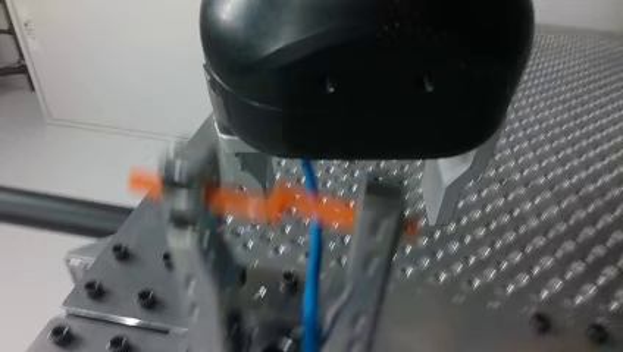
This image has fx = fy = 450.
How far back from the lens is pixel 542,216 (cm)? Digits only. 33.3
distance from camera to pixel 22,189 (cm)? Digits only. 35.2
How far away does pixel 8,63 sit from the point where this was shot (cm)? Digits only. 177.5
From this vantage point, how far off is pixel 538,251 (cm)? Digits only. 30.0
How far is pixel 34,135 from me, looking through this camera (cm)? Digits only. 160.3
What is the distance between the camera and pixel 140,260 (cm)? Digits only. 26.7
